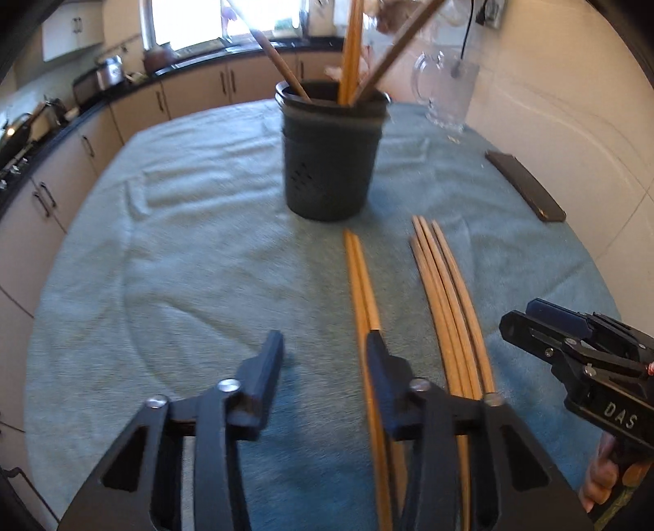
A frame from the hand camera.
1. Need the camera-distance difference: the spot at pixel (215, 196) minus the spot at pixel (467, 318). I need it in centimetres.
Approximately 6.9 centimetres
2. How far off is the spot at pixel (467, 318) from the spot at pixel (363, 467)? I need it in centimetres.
Approximately 11.7 centimetres
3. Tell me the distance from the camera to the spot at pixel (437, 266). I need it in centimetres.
Approximately 18.0 centimetres
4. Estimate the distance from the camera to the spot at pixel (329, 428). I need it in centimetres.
Approximately 11.6 centimetres
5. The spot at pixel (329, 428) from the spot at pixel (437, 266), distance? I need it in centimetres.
Approximately 13.7 centimetres
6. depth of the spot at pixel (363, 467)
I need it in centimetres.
Approximately 10.3 centimetres
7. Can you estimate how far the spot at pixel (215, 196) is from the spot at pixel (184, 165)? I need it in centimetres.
Approximately 10.0 centimetres
